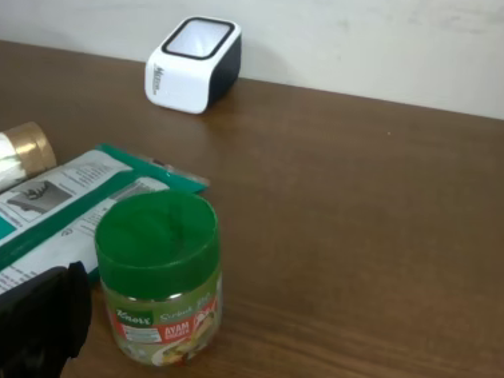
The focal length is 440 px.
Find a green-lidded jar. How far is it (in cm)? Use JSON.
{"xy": [157, 230], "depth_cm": 23.5}
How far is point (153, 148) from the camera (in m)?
0.463
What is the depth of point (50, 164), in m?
0.394
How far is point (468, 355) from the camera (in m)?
0.276
